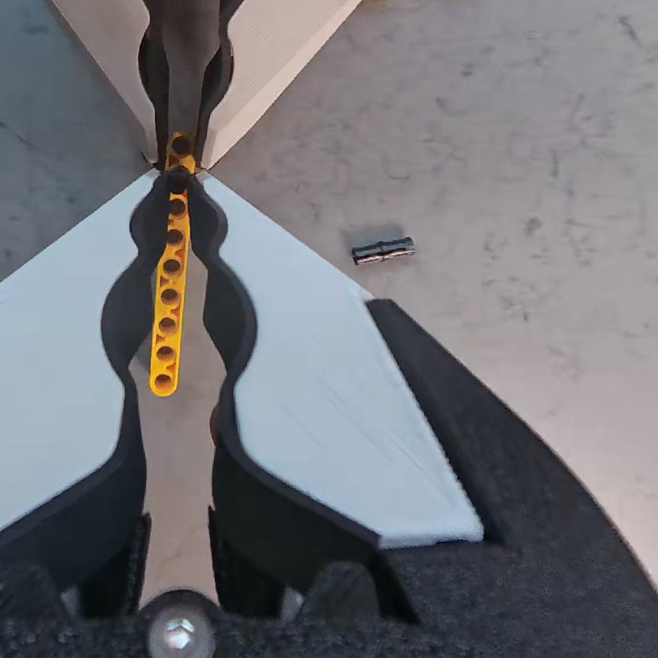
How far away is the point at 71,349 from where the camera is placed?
0.081 metres

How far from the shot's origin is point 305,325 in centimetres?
9.2

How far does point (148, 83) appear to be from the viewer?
121 mm

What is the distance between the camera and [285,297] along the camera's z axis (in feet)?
0.318

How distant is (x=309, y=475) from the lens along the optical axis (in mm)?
74

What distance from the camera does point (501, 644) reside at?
0.213ft

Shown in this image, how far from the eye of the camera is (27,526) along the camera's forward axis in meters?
0.062

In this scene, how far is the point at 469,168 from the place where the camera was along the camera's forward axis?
6.95 inches

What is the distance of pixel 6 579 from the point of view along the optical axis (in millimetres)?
57
